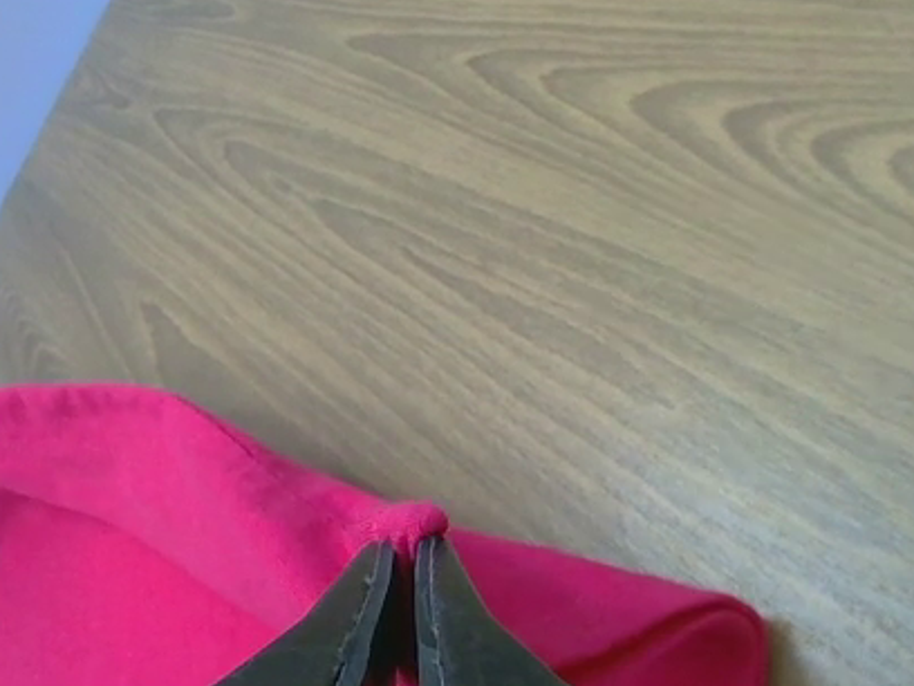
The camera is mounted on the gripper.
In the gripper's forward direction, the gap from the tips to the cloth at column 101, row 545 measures 139 millimetres.
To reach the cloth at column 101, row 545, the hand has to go left.
